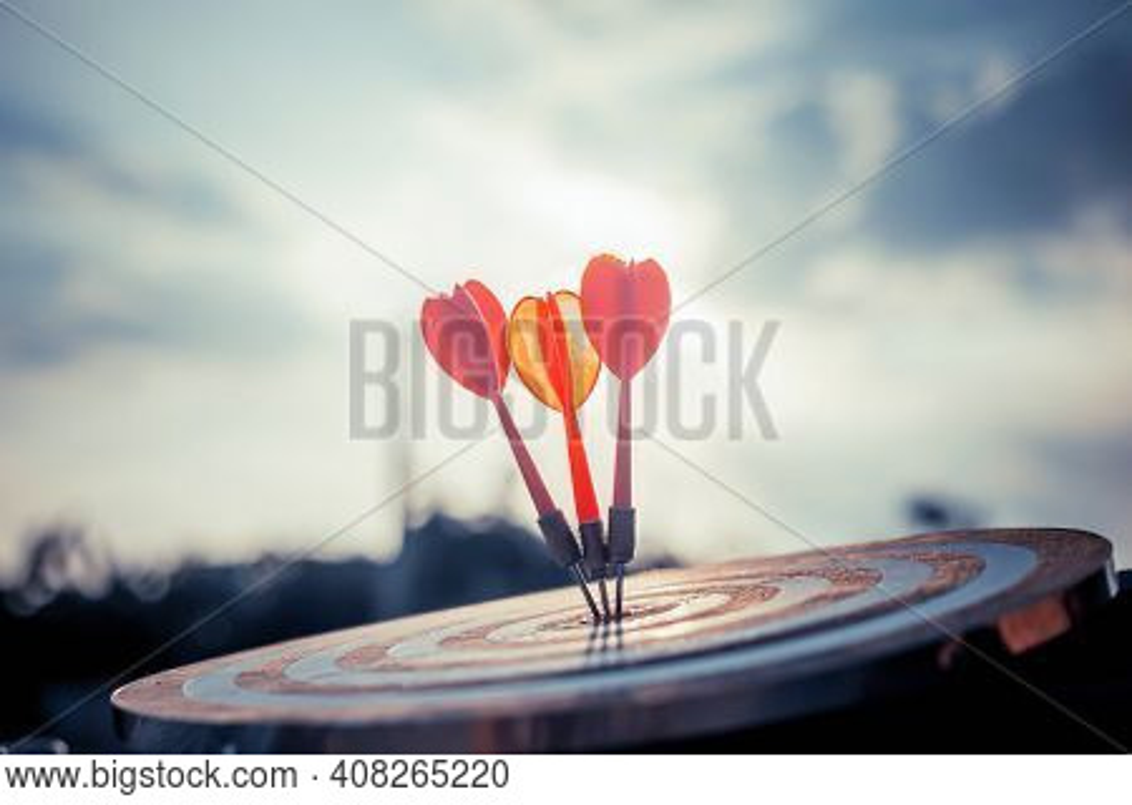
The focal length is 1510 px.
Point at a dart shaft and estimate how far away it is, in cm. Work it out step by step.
Position in the image: (625, 449)
Opposite edges: (622, 506), (625, 378)
Span in pixels = √((625 - 622)² + (506 - 378)²) = 128 px
Actual span ≈ 5.4 cm
Distance from the camera = focal length · actual span / span in pixels = 1510 · 5.4 / 128 = 63.7 cm
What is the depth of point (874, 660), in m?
0.46
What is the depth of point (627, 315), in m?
0.64
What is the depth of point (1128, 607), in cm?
58.2
